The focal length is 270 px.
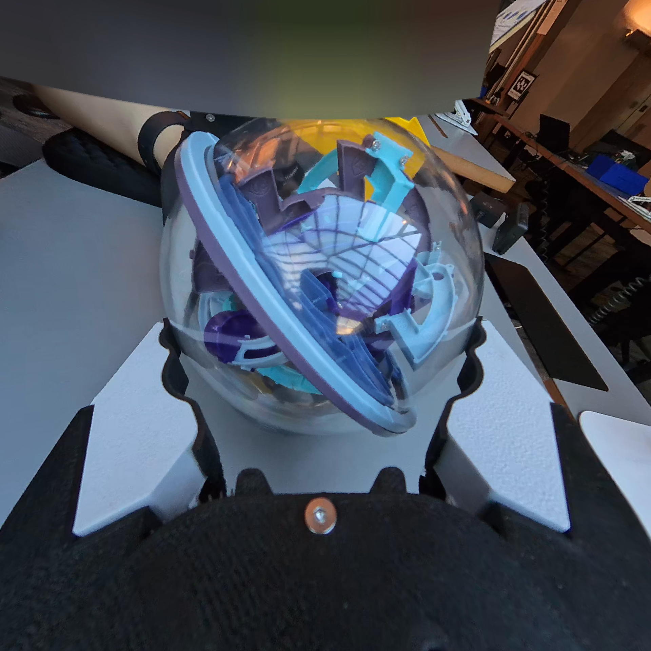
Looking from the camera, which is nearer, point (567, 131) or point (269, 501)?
point (269, 501)

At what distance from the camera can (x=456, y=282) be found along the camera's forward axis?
0.340 feet

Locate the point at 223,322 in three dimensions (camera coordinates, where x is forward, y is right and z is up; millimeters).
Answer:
(96, -36, 1)

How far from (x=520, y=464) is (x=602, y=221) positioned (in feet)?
7.444

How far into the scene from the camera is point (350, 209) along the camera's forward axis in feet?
0.311

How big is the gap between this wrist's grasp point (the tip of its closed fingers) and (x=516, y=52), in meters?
6.426

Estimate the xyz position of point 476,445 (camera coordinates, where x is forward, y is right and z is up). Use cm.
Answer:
(6.6, 3.7, -2.9)

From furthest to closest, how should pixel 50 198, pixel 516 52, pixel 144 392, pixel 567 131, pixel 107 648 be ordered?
pixel 516 52
pixel 567 131
pixel 50 198
pixel 144 392
pixel 107 648

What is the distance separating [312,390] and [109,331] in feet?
0.591

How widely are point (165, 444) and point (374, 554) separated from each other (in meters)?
0.053

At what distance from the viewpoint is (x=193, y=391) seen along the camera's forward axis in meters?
0.189

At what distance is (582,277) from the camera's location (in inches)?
103.48

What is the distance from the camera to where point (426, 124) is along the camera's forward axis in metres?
0.755

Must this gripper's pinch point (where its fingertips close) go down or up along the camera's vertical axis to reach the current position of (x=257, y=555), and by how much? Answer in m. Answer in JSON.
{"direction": "down", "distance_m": 0.051}

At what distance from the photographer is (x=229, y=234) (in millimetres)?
78

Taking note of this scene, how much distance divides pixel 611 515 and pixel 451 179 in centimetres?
11.3

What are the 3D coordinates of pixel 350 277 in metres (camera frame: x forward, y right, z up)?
(0.091, 0.008, 0.016)

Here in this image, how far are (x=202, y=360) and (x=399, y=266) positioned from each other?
83 mm

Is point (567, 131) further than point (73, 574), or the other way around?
point (567, 131)

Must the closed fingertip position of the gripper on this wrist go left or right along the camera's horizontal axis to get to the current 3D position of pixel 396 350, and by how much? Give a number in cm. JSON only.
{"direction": "right", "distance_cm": 2.6}

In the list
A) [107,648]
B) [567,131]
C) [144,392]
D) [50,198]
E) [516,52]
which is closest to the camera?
[107,648]

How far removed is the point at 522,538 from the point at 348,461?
0.154 meters

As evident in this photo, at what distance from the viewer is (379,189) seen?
9.9cm

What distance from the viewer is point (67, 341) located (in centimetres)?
18.3

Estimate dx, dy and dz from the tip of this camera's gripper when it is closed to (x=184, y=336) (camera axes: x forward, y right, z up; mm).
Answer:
(-47, -53, -17)

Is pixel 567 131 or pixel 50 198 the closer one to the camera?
pixel 50 198

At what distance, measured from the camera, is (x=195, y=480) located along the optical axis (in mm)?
68
